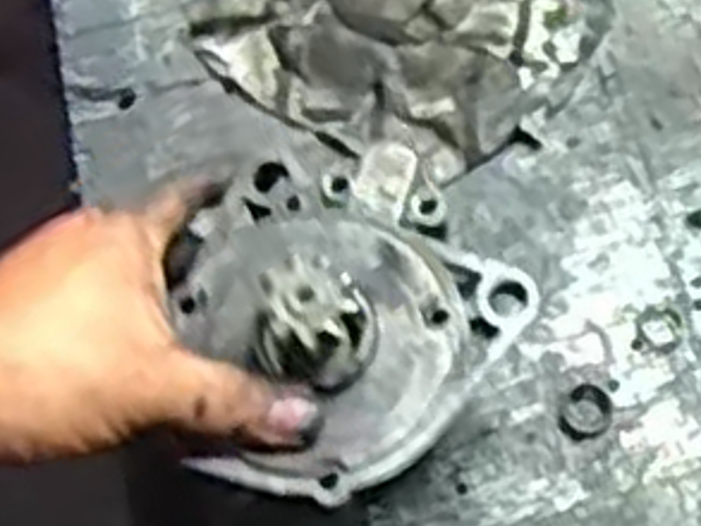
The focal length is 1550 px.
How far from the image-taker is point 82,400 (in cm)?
52.5

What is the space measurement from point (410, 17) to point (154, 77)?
0.389 ft

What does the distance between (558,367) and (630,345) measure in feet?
0.105

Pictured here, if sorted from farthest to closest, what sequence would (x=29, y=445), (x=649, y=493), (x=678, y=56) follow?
(x=678, y=56) > (x=649, y=493) > (x=29, y=445)

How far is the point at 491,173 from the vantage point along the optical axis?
67.0cm

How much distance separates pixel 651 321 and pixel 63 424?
25.0cm

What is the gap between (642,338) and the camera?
0.640 m

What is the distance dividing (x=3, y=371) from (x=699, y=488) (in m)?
0.274

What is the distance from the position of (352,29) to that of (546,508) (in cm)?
22.6

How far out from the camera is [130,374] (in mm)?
527

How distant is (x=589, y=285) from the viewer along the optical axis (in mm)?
650

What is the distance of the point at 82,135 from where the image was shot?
0.698 metres

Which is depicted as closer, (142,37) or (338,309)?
(338,309)

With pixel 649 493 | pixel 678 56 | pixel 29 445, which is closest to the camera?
pixel 29 445

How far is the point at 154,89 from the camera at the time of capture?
703mm

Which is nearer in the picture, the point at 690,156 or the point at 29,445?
the point at 29,445

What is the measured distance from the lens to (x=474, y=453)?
0.624 meters

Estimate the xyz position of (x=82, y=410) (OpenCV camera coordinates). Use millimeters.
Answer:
(-87, 48, 526)

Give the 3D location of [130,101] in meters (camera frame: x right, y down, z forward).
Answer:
(-0.098, -0.072, 0.701)

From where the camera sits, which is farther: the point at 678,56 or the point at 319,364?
the point at 678,56

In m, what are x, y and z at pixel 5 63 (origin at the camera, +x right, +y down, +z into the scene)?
(-0.378, -0.221, 1.742)

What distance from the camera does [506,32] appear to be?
2.251 feet

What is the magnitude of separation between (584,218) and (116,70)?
0.220 meters
